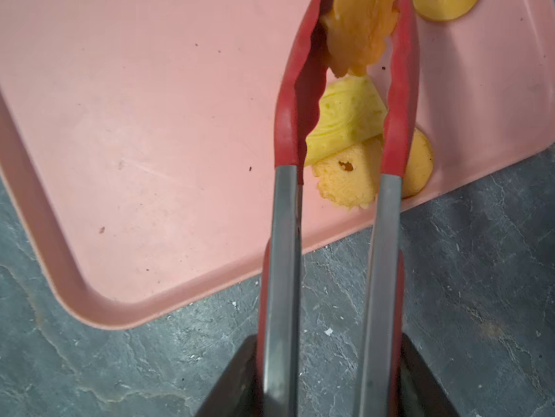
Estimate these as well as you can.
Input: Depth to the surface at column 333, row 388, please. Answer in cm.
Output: ~20.6 centimeters
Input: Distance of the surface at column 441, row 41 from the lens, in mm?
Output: ~166 millimeters
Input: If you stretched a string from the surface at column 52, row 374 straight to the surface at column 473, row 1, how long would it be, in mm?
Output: ~311 millimeters
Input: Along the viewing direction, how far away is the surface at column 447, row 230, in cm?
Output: ~18.6 centimeters
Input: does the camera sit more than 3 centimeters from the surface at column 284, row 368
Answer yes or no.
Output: yes
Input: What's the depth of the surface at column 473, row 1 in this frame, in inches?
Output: ~6.1 inches
